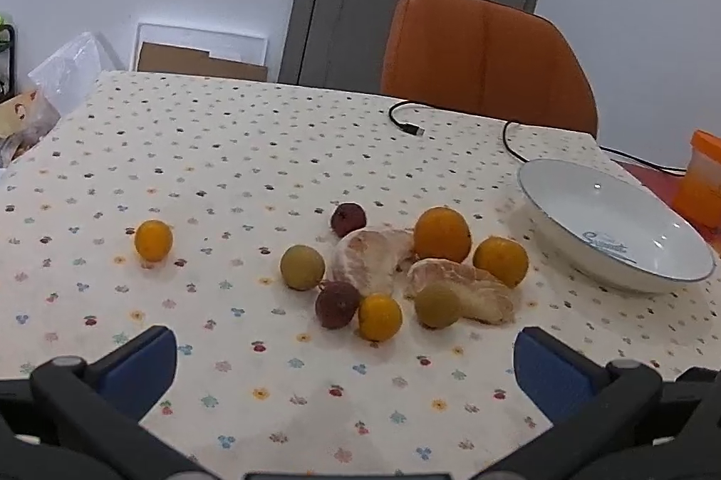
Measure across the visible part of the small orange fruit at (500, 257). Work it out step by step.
True size ≈ 3.9 cm
Endpoints: (479, 244), (527, 273)
Size in pixels = √((527 - 479)² + (273 - 244)²) = 56 px
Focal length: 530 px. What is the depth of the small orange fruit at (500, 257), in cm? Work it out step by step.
Distance from the camera = focal length · true size / size in pixels = 530 · 3.9 / 56 = 36.9 cm
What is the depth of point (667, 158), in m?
1.209
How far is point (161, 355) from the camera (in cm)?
12.5
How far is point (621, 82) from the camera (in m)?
1.394
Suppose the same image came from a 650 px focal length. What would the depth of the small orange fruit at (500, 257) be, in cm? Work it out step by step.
Distance from the camera = focal length · true size / size in pixels = 650 · 3.9 / 56 = 45.3 cm
